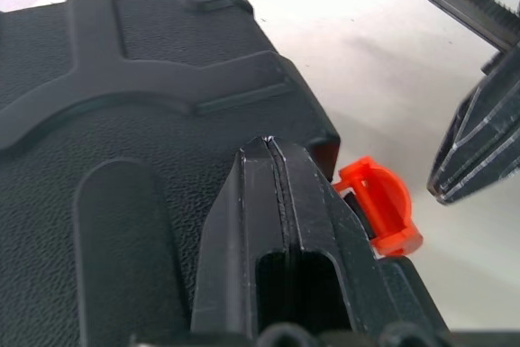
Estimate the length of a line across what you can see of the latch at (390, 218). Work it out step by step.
Real size ≈ 3.2 cm
Edge pixels: (354, 162), (412, 251)
Size in the image = √((412 − 354)² + (251 − 162)²) = 106 px
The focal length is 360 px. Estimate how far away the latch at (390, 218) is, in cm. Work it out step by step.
Depth = focal length × real size / size in the image = 360 × 3.2 / 106 = 10.9 cm
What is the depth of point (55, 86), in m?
0.11
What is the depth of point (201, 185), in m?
0.09
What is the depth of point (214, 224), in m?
0.07
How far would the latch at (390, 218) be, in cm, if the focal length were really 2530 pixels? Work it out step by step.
Depth = focal length × real size / size in the image = 2530 × 3.2 / 106 = 76.4 cm
